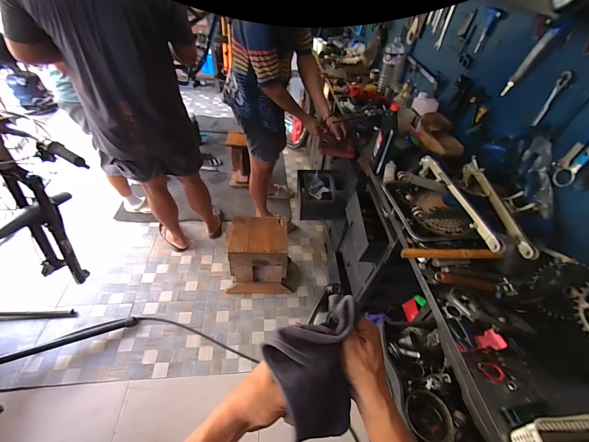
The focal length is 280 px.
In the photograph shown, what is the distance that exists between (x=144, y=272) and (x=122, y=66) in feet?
3.882

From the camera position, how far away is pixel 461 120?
1211 mm

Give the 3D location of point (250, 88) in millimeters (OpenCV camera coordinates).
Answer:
(-200, -608, 1286)

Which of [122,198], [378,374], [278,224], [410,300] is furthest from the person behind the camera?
[122,198]

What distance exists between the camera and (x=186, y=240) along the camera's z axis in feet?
6.174

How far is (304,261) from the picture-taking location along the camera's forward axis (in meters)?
1.897

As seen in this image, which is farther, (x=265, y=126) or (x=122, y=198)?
(x=122, y=198)

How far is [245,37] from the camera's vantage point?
108.3 cm

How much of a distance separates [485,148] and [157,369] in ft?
5.582

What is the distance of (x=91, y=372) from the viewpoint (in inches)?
51.80

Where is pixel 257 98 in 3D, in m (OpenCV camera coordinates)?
(-0.174, -0.573, 1.310)

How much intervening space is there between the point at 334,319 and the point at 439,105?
131.8cm

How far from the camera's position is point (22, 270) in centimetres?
164.6

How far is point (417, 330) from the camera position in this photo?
0.758 metres

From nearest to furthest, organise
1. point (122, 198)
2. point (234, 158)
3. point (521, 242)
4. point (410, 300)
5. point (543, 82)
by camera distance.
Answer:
1. point (521, 242)
2. point (543, 82)
3. point (410, 300)
4. point (122, 198)
5. point (234, 158)

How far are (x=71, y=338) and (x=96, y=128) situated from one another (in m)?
1.050

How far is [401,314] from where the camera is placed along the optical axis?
1.377 meters

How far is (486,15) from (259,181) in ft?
4.148

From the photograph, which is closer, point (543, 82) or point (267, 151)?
point (543, 82)

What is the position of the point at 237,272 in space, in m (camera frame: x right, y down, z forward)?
(-0.311, 0.281, 1.536)

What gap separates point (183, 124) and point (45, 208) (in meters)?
0.631

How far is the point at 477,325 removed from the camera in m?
0.717

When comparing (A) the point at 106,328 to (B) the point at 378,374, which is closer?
(B) the point at 378,374
